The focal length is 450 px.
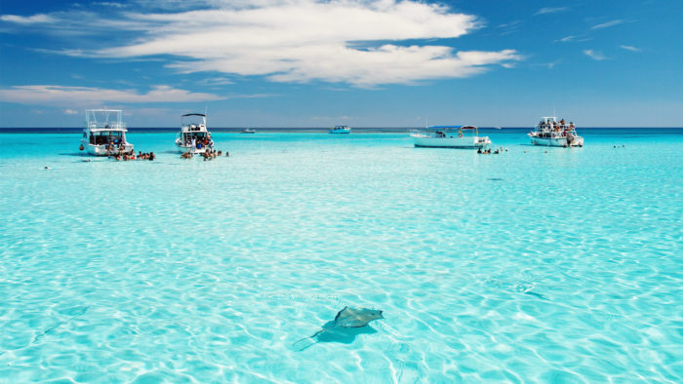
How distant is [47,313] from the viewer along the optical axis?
251 inches

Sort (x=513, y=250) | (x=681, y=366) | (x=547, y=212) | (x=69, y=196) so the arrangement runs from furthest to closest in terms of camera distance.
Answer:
(x=69, y=196) → (x=547, y=212) → (x=513, y=250) → (x=681, y=366)

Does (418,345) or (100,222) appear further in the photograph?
(100,222)

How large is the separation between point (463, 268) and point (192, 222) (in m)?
7.51

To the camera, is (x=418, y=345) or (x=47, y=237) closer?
(x=418, y=345)

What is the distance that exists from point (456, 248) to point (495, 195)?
8.02 meters

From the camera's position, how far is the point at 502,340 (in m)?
5.54

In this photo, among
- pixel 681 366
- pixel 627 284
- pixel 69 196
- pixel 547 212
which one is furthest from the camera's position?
pixel 69 196

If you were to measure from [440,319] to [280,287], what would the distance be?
2.65 metres

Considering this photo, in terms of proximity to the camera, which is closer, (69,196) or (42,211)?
(42,211)

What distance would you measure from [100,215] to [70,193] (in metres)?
5.86

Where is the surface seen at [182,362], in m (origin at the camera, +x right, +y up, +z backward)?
(-1.78, -1.91, -5.09)

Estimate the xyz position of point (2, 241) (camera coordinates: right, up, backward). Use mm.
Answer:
(-7637, -1110, -10188)

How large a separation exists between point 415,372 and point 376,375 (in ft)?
1.42

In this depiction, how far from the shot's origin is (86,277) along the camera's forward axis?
7.82 meters

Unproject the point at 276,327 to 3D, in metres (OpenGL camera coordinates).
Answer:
(-0.85, -1.79, -5.95)

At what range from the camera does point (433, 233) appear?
10.9 meters

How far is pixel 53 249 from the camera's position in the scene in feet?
31.3

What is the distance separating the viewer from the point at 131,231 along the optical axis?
11258mm

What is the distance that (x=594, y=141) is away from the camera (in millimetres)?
72688

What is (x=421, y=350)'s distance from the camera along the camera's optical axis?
5.38m

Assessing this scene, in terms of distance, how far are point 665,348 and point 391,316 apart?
128 inches

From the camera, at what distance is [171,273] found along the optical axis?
317 inches
